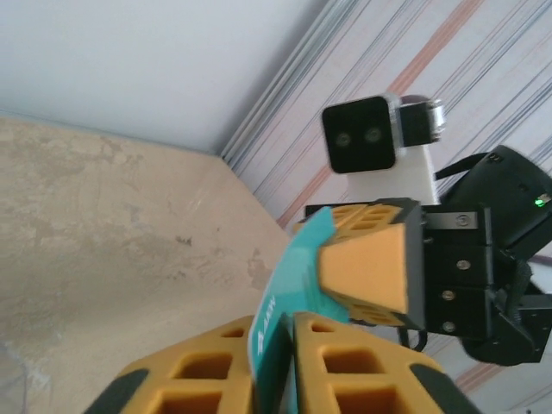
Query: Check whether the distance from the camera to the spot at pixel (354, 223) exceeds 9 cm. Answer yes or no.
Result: yes
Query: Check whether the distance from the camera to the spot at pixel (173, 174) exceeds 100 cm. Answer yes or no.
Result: no
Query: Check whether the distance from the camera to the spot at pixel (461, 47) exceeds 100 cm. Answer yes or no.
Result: no
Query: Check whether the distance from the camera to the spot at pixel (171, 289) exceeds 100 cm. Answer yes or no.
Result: no
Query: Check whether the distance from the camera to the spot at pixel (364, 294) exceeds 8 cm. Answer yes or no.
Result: yes
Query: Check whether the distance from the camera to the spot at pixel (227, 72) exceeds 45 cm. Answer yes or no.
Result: yes
